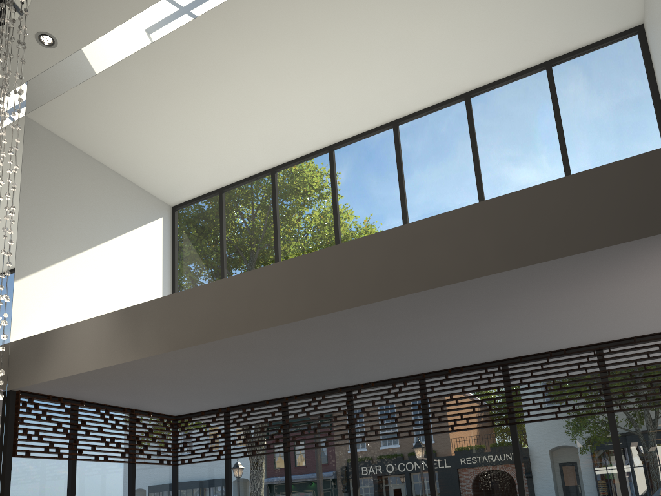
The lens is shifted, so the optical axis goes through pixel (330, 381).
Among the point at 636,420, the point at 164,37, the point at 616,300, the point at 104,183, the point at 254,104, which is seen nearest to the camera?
the point at 616,300

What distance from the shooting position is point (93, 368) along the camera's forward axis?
4.96m

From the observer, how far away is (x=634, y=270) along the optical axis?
350 cm

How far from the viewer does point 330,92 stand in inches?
242

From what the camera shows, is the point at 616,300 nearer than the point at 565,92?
Yes

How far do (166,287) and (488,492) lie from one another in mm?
5114

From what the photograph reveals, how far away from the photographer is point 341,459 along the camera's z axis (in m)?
6.25

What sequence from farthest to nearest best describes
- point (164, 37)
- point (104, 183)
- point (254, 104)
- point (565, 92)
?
point (104, 183) > point (254, 104) > point (565, 92) > point (164, 37)

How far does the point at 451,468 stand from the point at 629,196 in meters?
3.21

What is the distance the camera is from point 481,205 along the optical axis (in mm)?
3532

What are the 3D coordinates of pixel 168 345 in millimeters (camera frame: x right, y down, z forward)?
(-1331, -301, 4582)

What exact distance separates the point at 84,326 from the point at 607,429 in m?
4.88

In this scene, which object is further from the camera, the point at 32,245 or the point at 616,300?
the point at 32,245

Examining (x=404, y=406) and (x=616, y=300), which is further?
(x=404, y=406)

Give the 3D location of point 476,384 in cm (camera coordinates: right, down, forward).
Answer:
(147, 3, 561)

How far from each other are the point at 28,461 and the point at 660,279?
225 inches

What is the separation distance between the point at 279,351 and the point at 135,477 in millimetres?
3051

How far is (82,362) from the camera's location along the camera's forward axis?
504cm

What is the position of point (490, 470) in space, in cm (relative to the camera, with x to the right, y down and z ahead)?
(157, 87, 549)

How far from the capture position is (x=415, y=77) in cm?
602

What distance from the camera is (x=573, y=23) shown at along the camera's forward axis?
5.46 meters

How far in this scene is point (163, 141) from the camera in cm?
676

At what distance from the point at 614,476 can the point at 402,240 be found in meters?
3.00
